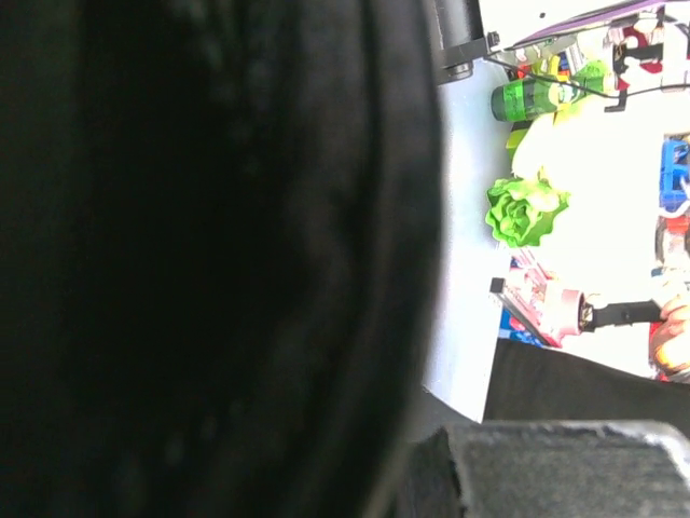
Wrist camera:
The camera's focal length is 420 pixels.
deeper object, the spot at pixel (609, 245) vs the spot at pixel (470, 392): The spot at pixel (609, 245)
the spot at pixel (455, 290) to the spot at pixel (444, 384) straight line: 0.15 m
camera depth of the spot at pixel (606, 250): 2.18 m
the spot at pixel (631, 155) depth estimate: 2.33 m
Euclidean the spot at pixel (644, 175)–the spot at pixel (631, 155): 0.13 m
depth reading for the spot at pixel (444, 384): 0.65 m
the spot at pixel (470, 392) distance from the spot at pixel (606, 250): 1.86 m
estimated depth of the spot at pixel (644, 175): 2.28 m
